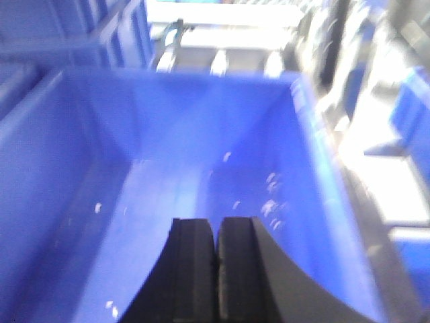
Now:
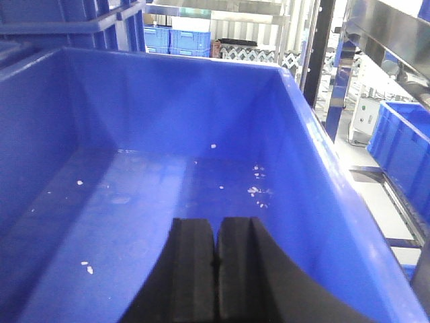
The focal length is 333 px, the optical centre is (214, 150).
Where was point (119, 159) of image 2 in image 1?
[134, 174]
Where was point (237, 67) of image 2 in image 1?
[247, 83]
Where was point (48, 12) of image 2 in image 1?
[46, 30]
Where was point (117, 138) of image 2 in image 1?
[131, 151]
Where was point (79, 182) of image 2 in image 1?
[99, 205]
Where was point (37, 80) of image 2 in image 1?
[44, 115]
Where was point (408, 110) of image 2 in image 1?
out of view
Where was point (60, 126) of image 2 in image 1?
[73, 150]
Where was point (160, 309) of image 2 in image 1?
on the gripper
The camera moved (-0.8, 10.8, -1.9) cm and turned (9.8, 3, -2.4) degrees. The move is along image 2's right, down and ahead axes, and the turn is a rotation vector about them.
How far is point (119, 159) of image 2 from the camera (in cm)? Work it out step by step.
Match in image 1: (134, 174)
Lens distortion: small
Without the rotation = (134, 174) rotated by (-9.8, -3, 2.4) degrees = (111, 229)
Shift in y = 229 - 159 = 70 px
Pixels from centre = 229 - 150 = 79 px
Depth = (focal length * move down - pixels from centre * move ahead) / shift = (333 * 10.8 - 79 * (-1.9)) / 70 = (3596.4 - (-150.1)) / 70 = 3746.5 / 70 = 53.5 cm
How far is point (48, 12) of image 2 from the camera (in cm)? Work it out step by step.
Match in image 1: (46, 30)
Lens distortion: small
Without the rotation = (46, 30) rotated by (-9.8, -3, 2.4) degrees = (36, 82)
Shift in y = 82 - 12 = 70 px
Pixels from centre = 82 - 150 = -68 px
Depth = (focal length * move down - pixels from centre * move ahead) / shift = (333 * 10.8 - (-68) * (-1.9)) / 70 = (3596.4 - 129.2) / 70 = 3467.2 / 70 = 49.5 cm
